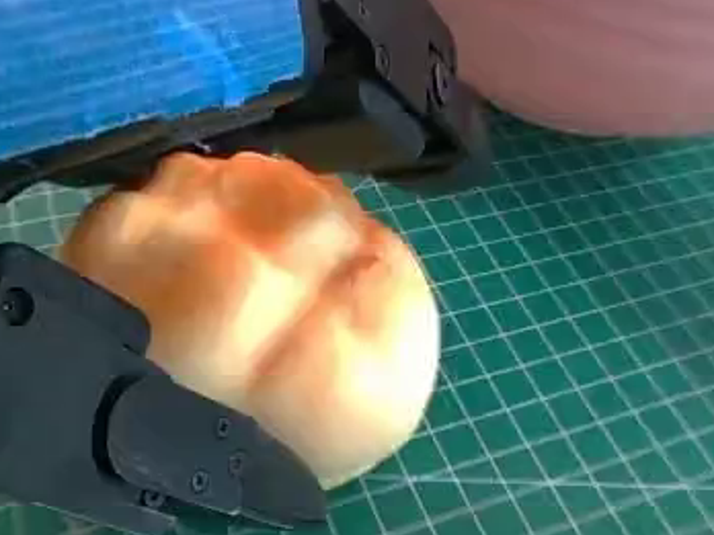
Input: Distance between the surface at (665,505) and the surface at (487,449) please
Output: Somewhere around 40 mm.
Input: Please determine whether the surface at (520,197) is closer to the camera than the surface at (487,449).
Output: no
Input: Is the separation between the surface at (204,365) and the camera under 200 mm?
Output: yes
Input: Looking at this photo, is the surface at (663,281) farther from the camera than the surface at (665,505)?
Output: yes
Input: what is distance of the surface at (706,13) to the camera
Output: It's about 167 mm away.
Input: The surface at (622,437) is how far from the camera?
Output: It's about 185 mm away.
